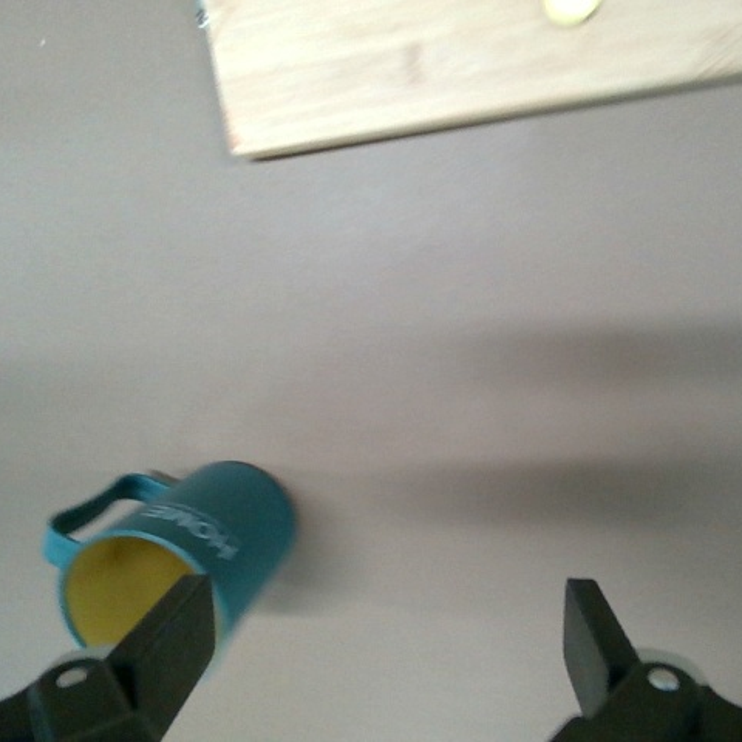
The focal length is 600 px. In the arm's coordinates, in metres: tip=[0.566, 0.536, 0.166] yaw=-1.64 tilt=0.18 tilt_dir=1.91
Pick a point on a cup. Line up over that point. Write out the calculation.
Cup: pixel (223, 524)
Going straight down, the gripper lands at: (462, 426)
Offset right in the image ≈ -0.113 m
Offset up in the image ≈ -0.039 m
Image right, in the arm's axes = (cos(yaw), sin(yaw)) = (cos(-1.64), sin(-1.64)) = (-0.069, -0.998)
Image up, in the arm's axes = (-sin(yaw), cos(yaw)) = (0.998, -0.069)
Move = offset right × image right + offset up × image up = -0.113 × (-0.069, -0.998) + (-0.039) × (0.998, -0.069) = (-0.031, 0.115) m
New position = tip + move = (0.566, 0.536) + (-0.031, 0.115) = (0.535, 0.651) m
Distance to move = √((-0.031)² + 0.115²) = 0.119 m
Lined up before moving (within 0.02 m)? 0.119 ≥ 0.02, so no
